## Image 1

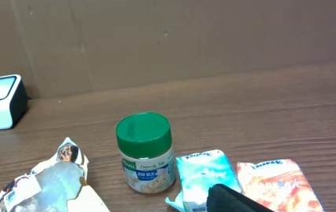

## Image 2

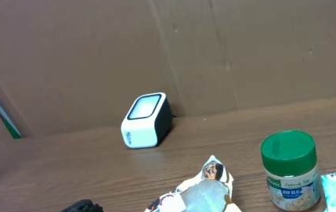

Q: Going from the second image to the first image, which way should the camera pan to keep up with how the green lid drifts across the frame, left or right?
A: Left.
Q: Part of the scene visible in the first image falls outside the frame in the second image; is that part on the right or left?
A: Right.
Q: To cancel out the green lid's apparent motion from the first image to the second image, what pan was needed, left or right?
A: Right.
